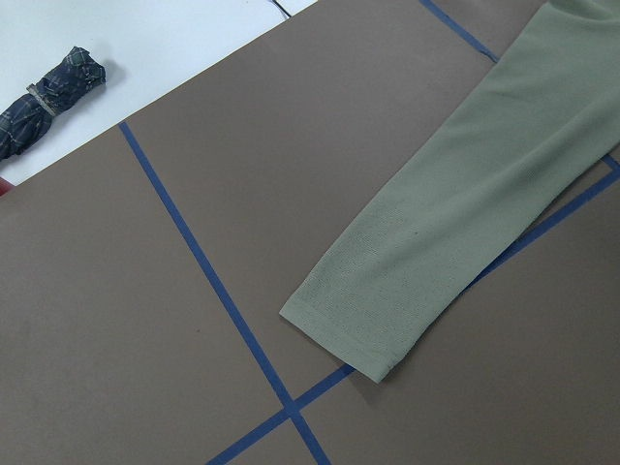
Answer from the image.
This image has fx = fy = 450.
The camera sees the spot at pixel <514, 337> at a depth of 40.8 cm.
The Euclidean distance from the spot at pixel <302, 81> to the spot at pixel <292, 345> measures 31.3 cm.
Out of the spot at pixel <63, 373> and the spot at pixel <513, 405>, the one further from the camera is the spot at pixel <63, 373>.
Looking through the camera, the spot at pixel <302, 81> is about 54.5 cm away.
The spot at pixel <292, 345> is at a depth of 43.2 cm.
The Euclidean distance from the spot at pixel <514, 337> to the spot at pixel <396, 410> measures 12.6 cm.
